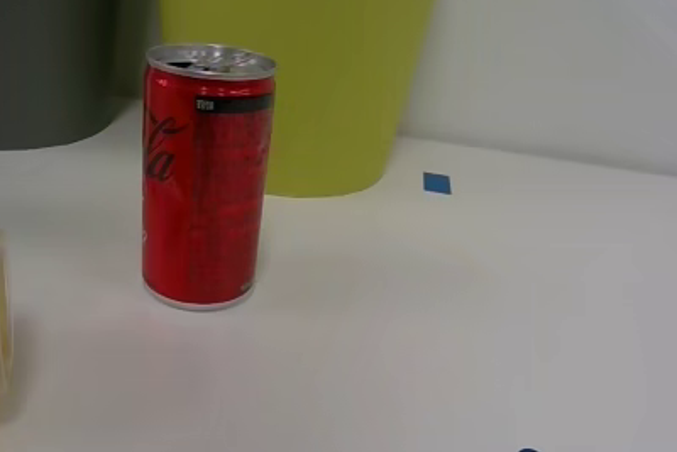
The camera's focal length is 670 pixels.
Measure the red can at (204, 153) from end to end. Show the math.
Physical span ≈ 11.2 cm
Edge pixels: (192, 307), (213, 46)
Apparent span = sqrt((213 - 192)^2 + (307 - 46)^2) = 262 px
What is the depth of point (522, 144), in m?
0.554
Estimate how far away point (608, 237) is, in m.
0.416
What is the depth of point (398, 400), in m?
0.257
